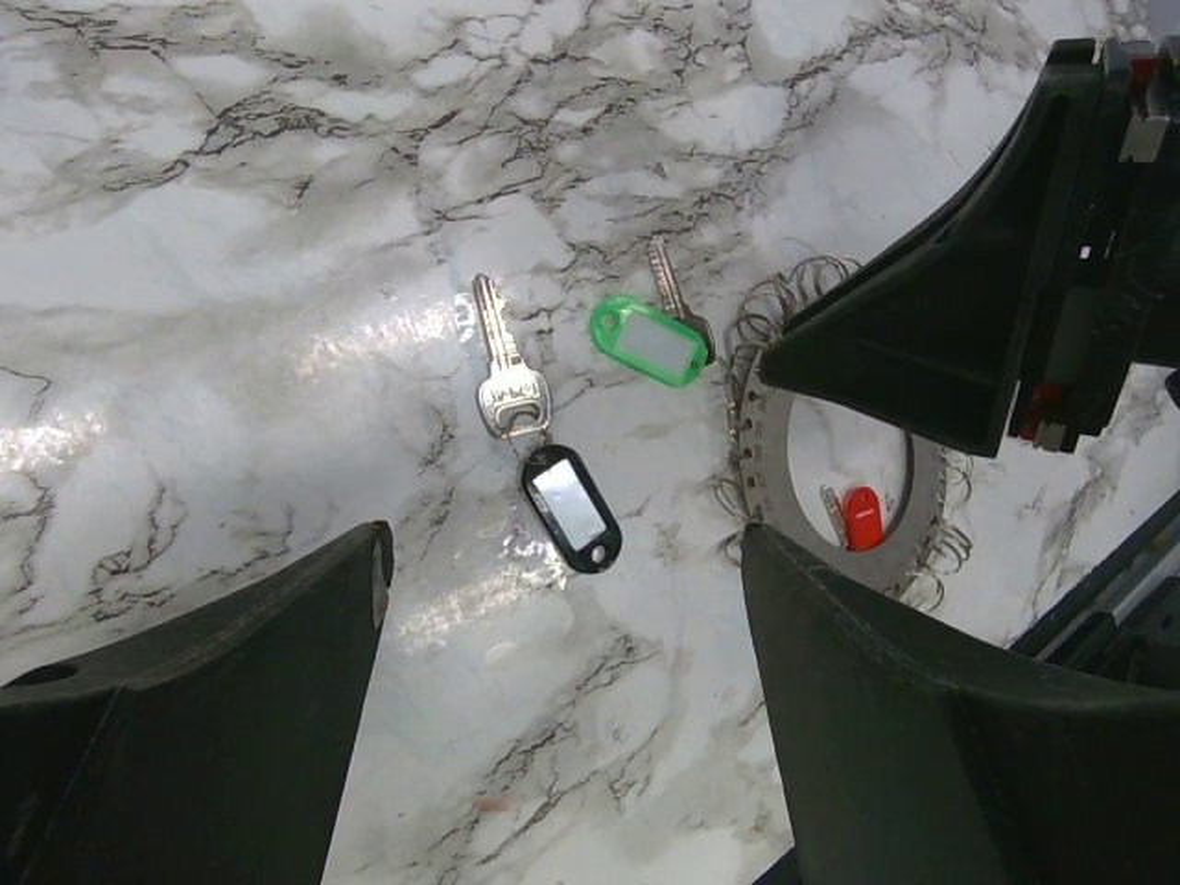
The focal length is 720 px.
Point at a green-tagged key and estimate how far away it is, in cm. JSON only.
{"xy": [633, 332], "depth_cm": 25.9}
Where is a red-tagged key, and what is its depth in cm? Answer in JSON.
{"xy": [861, 507], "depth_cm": 31.9}
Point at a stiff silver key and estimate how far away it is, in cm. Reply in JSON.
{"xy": [513, 395], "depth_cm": 23.7}
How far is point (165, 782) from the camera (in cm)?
7.2
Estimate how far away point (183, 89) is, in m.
0.191
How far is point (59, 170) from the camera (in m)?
0.176
